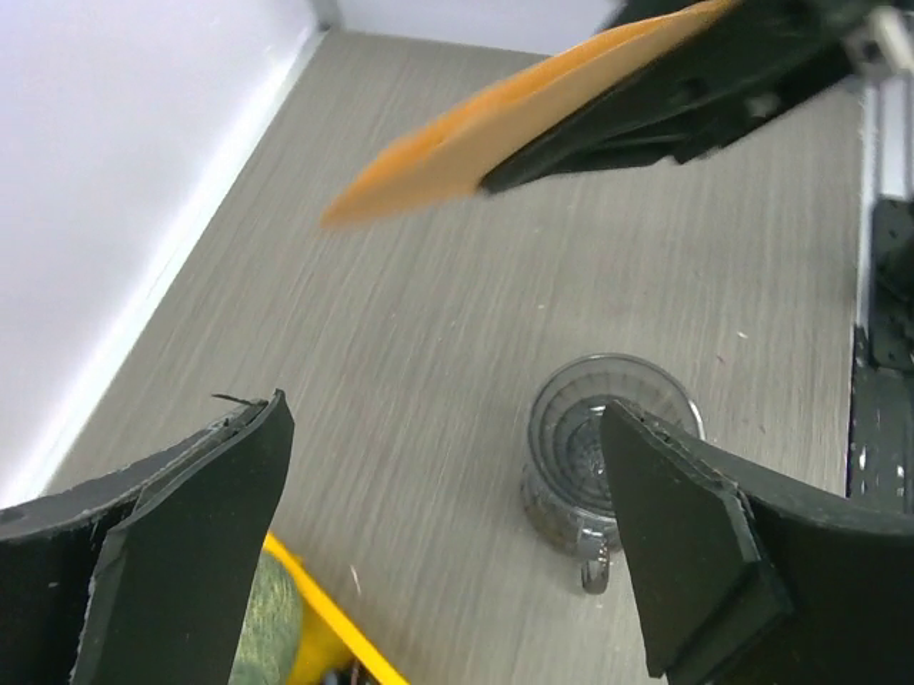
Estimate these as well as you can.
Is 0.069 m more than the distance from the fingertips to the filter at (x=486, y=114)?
no
